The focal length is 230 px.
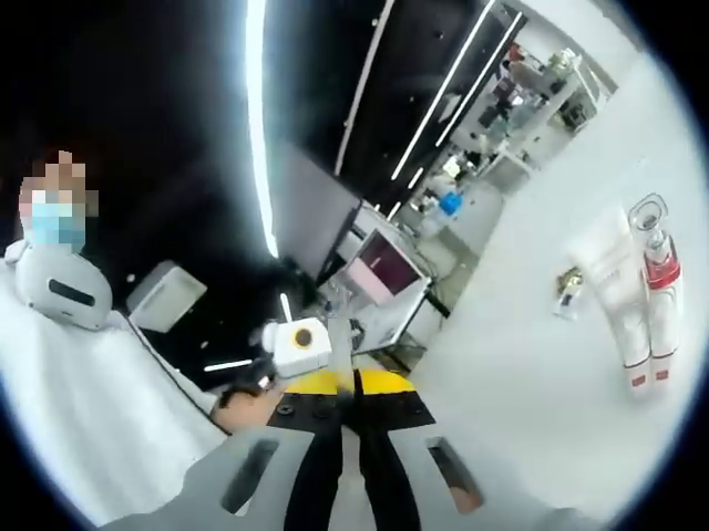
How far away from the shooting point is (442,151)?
4303 millimetres

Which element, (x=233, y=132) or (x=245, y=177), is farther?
(x=245, y=177)

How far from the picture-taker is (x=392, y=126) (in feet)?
12.27

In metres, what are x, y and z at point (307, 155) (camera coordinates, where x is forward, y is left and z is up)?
(0.622, 0.128, 0.322)

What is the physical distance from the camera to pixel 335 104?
8.283ft

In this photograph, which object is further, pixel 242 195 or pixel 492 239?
pixel 242 195

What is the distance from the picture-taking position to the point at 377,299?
0.98 m

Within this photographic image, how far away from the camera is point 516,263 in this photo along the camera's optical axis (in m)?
0.54

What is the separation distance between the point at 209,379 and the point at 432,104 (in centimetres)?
704.5

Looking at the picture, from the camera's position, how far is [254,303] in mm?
4340

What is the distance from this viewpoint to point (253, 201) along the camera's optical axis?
2.69 metres

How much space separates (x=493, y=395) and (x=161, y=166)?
2488 mm

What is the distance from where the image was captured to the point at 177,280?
83.39 inches

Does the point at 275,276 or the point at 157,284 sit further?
the point at 275,276

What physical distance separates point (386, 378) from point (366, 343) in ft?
2.46

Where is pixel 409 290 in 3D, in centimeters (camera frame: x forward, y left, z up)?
(78.5, -19.9, -8.4)

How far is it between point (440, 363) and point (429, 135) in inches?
193.13
